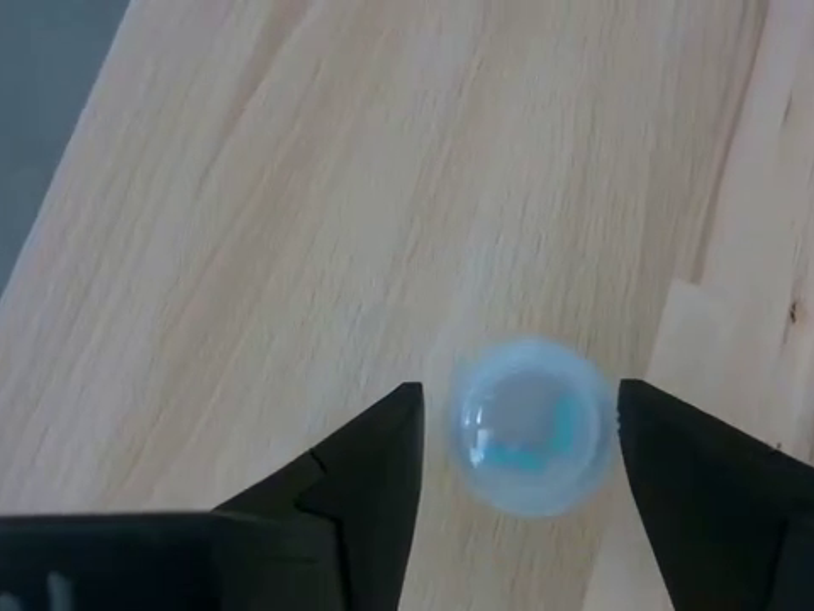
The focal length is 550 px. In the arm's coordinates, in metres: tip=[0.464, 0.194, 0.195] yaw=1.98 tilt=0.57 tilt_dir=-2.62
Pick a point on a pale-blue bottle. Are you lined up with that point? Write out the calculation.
Pale-blue bottle: pixel (535, 423)
Spot straight below the gripper: (518, 414)
Gap right in the image ≈ 0.005 m
Gap up in the image ≈ -0.002 m
Image right, in the arm's axes = (cos(yaw), sin(yaw)) = (cos(1.98), sin(1.98)) = (-0.398, 0.917)
Image up, in the arm's axes = (-sin(yaw), cos(yaw)) = (-0.917, -0.398)
Move = gap right · image right + gap up · image up = 0.005 · (-0.398, 0.917) + (-0.002) · (-0.917, -0.398) = (0.000, 0.005) m
Goal = tip + move = (0.464, 0.194) + (0.000, 0.005) = (0.464, 0.199) m
Length of the move = √(0.000² + 0.005²) = 0.005 m
Lined up (within 0.02 m)? 0.005 < 0.02, so yes
